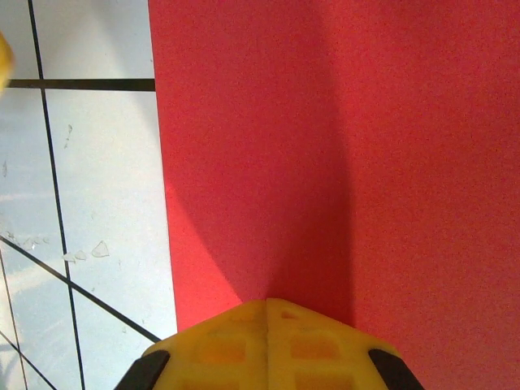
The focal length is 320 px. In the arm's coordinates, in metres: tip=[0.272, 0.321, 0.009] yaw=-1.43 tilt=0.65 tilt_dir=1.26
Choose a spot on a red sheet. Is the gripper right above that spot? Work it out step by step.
Red sheet: at (340, 134)
Going straight down, the gripper lands at: (269, 314)
Error right in the picture ≈ 0.021 m
Error up in the picture ≈ 0.052 m
Picture right, in the arm's axes = (cos(yaw), sin(yaw)) = (cos(-1.43), sin(-1.43)) = (0.140, -0.990)
Picture up, in the arm's axes = (-sin(yaw), cos(yaw)) = (0.990, 0.140)
Move = error right · picture right + error up · picture up = 0.021 · (0.140, -0.990) + 0.052 · (0.990, 0.140) = (0.054, -0.014) m
New position = tip + move = (0.272, 0.321) + (0.054, -0.014) = (0.326, 0.307) m
Distance to move = √(0.054² + (-0.014)²) = 0.056 m
Lined up (within 0.02 m)? 0.056 ≥ 0.02, so no
